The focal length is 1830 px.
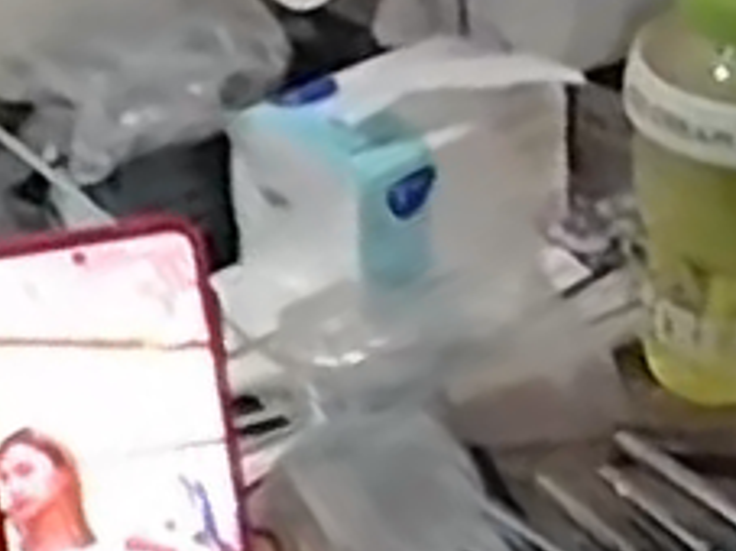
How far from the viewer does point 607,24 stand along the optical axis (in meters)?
0.880

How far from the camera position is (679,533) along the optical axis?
2.283ft

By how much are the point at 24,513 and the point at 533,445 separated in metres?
0.293

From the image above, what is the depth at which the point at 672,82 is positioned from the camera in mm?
757

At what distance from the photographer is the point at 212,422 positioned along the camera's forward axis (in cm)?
59.2

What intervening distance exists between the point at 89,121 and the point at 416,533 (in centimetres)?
27.9

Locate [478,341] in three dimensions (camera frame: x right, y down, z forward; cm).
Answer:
(5.0, 3.0, 82.7)

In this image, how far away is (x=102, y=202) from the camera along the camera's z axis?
880mm

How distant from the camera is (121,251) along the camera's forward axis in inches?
23.10

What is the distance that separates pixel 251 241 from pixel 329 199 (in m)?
0.067

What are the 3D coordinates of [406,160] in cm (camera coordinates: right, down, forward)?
(1.8, -5.2, 83.5)

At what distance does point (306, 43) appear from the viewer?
3.152ft

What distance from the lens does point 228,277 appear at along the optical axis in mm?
902

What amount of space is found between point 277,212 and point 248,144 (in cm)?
3.5

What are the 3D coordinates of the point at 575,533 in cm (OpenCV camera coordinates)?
(8.2, 10.2, 72.2)

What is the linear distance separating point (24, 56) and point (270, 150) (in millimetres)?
161

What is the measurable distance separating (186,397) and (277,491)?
5.61 inches

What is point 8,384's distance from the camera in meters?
0.574
